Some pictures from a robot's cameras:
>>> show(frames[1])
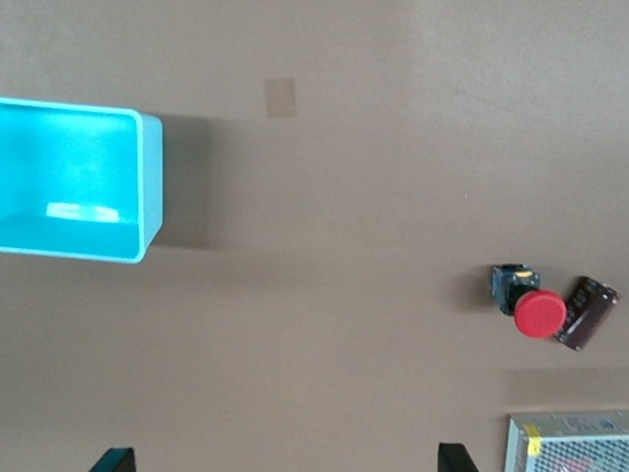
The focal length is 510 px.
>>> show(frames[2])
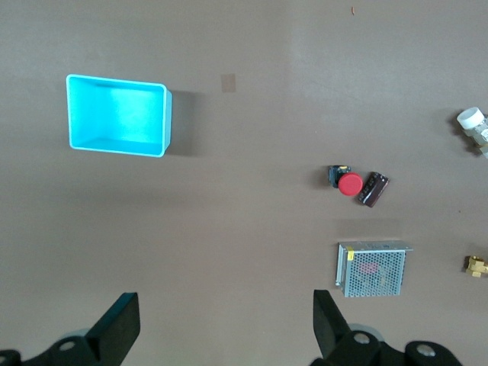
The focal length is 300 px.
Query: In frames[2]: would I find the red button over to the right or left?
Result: Right.
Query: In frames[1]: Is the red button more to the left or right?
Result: Right.
